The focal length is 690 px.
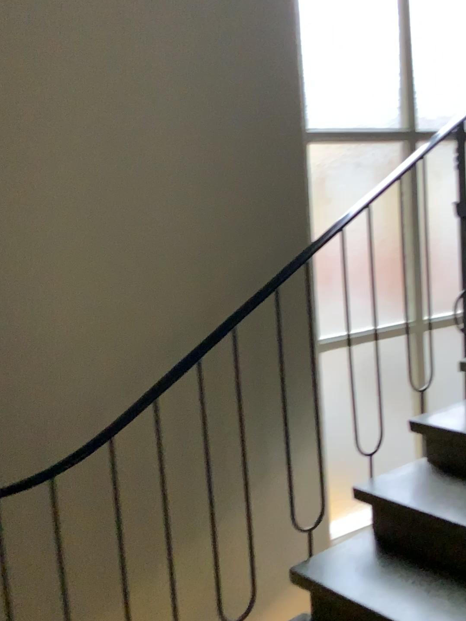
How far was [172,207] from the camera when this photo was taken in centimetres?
221

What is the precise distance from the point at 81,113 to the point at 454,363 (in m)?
1.71

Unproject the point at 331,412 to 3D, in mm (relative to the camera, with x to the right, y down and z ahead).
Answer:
(438, 453, 3082)

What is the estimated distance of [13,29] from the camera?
1.89m

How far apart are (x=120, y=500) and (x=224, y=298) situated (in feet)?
2.43

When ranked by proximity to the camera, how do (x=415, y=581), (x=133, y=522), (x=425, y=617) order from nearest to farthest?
(x=425, y=617), (x=415, y=581), (x=133, y=522)

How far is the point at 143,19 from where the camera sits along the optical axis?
2107 millimetres

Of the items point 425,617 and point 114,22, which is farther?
point 114,22

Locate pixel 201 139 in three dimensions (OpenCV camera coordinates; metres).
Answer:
(-0.10, -0.56, 2.25)

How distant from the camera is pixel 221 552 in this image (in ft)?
8.06

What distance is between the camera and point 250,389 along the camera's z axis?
242cm

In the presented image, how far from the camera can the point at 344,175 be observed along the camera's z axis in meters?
2.93

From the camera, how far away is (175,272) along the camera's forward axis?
223 centimetres

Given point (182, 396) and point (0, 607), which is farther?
point (182, 396)

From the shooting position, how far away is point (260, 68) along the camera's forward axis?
236 centimetres

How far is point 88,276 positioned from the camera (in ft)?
6.78

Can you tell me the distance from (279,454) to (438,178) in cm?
152

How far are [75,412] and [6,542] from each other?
16.0 inches

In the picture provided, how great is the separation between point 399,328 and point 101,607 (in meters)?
1.66

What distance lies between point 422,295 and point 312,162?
0.80 m

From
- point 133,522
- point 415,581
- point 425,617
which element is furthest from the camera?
point 133,522

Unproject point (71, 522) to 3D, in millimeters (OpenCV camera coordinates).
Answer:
(-489, 643, 2082)
